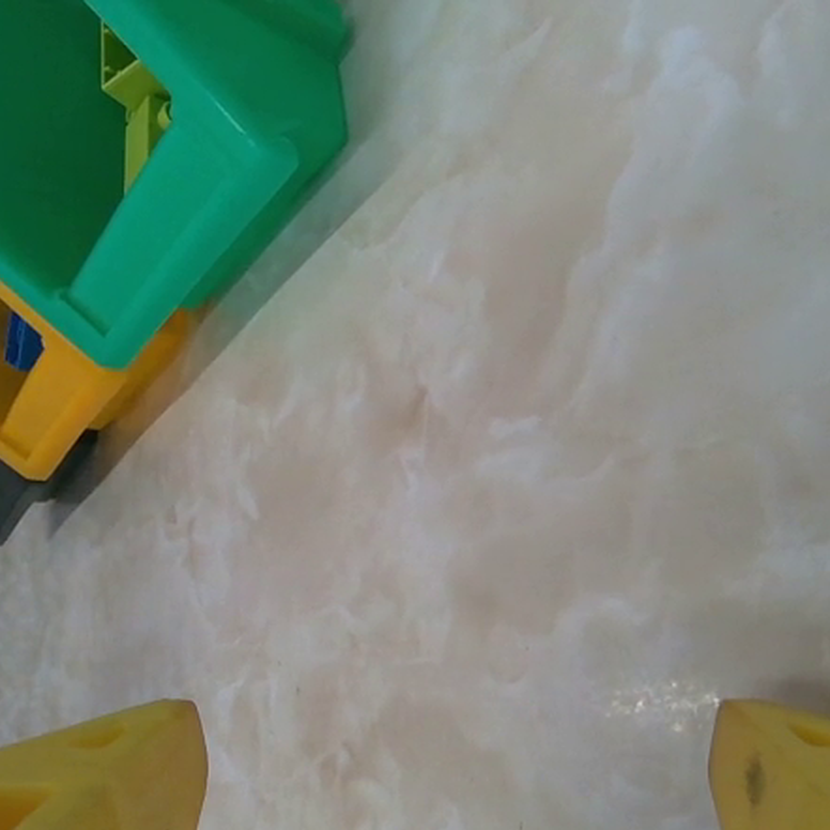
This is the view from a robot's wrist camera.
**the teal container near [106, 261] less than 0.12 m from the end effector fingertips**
no

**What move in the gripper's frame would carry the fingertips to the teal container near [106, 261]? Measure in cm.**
left by 10.2 cm, then up by 3.1 cm, then forward by 15.1 cm

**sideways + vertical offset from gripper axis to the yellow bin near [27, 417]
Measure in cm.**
left by 17.6 cm, then down by 4.4 cm

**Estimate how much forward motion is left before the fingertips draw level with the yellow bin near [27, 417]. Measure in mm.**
211 mm

